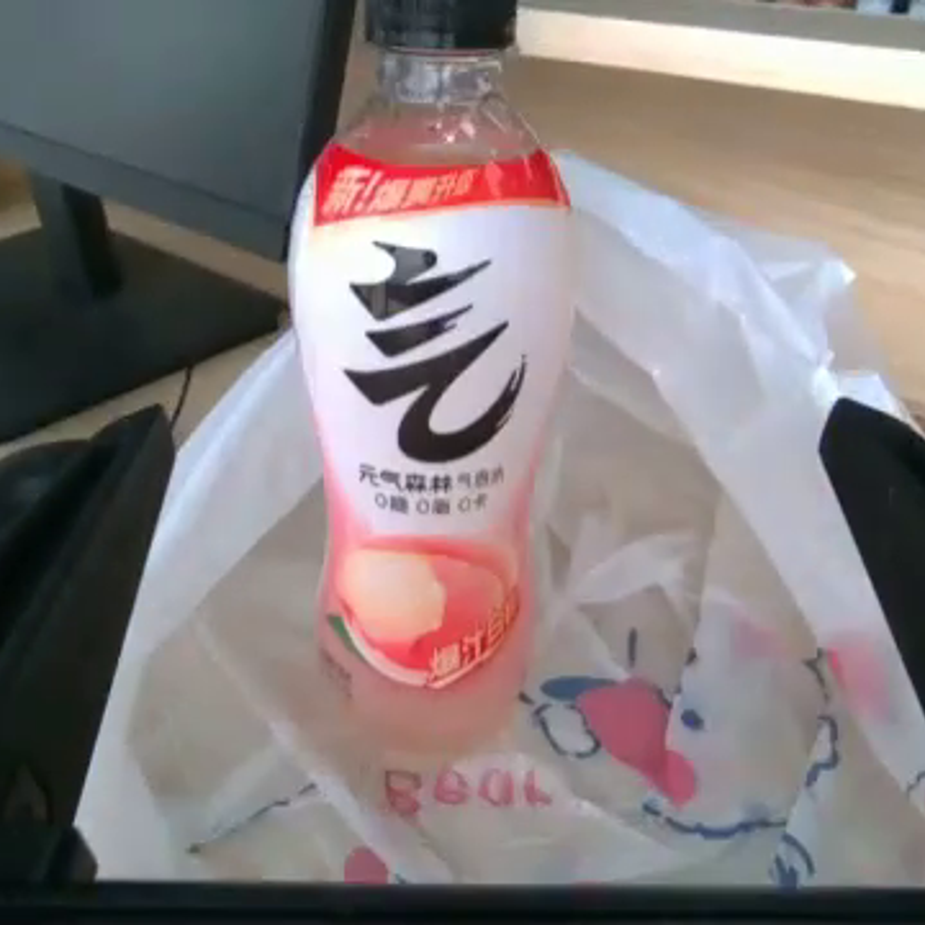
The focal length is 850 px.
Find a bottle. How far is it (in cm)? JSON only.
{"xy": [432, 222], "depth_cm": 15.9}
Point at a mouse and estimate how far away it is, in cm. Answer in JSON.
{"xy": [11, 486], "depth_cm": 31.3}
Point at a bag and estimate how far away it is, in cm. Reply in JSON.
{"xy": [713, 756], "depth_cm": 24.8}
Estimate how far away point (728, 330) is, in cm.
24.2
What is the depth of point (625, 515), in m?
0.318
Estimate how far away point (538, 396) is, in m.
0.188
